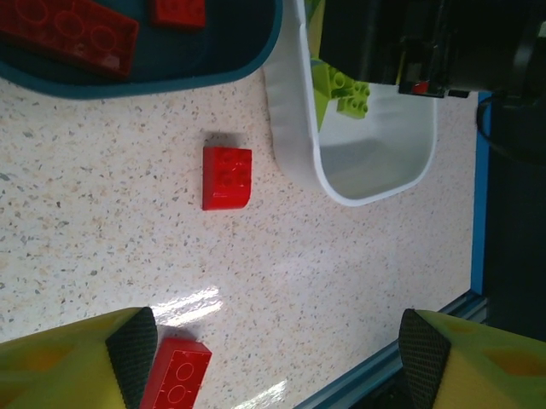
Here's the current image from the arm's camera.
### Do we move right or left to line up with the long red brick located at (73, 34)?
left

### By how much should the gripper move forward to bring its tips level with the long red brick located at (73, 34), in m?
0.125

